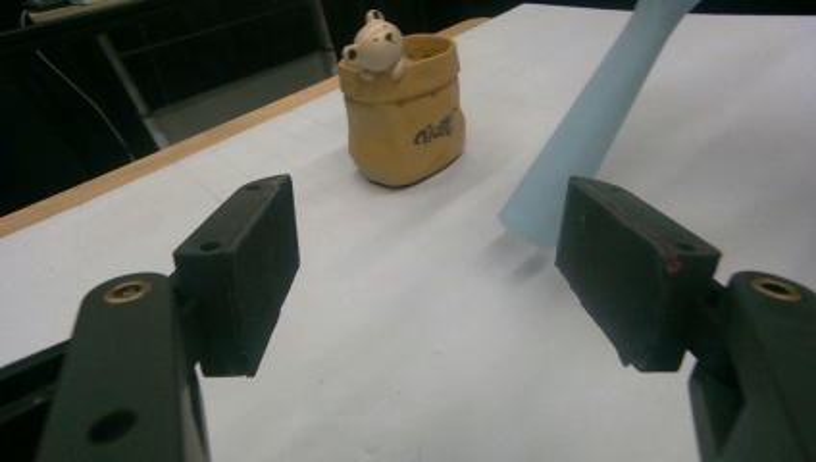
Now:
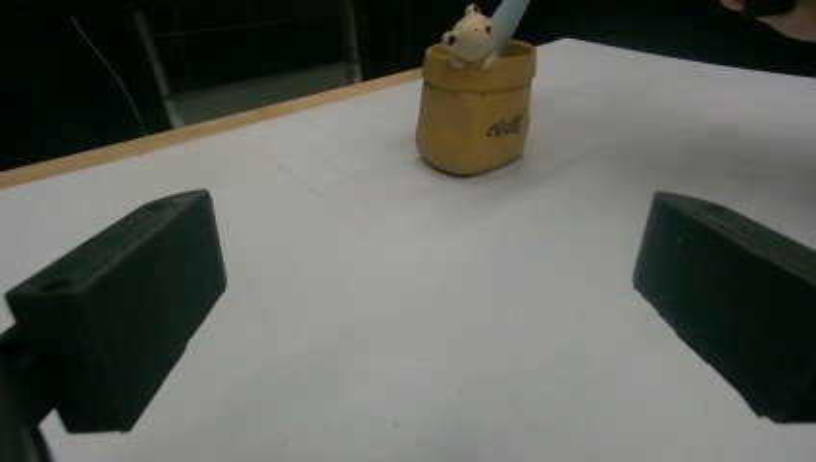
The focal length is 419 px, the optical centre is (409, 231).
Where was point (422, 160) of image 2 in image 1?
[359, 175]
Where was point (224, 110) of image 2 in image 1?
[205, 119]
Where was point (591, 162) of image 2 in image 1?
[535, 152]
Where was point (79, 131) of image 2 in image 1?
[65, 163]
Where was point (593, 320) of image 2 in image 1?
[516, 345]
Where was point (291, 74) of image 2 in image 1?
[267, 72]
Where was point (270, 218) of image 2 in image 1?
hidden
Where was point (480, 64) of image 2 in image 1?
[389, 73]
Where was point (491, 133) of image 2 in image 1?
[419, 141]
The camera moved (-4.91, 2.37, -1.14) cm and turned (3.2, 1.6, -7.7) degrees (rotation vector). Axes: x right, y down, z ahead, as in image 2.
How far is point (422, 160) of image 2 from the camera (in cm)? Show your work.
Same point in image 1: (359, 175)
Lens distortion: small
Without the rotation = (359, 175) rotated by (-3.2, -1.6, 7.7) degrees = (354, 192)
Parallax in x = 354 − 422 = -68 px
Pixels from centre = 354 − 409 = -55 px
Depth = (focal length × move right − pixels from centre × move ahead) ÷ parallax = (419 × (-4.91) − (-55) × (-1.14)) ÷ (-68) = (-2057.29 − 62.7) ÷ (-68) = -2119.99 ÷ (-68) = 31.2 cm
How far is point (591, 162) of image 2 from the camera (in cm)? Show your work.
Same point in image 1: (535, 152)
Lens distortion: small
Without the rotation = (535, 152) rotated by (-3.2, -1.6, 7.7) degrees = (529, 193)
Parallax in x = 529 − 591 = -62 px
Pixels from centre = 529 − 409 = 120 px
Depth = (focal length × move right − pixels from centre × move ahead) ÷ parallax = (419 × (-4.91) − 120 × (-1.14)) ÷ (-62) = (-2057.29 − (-136.8)) ÷ (-62) = -1920.49 ÷ (-62) = 31.0 cm
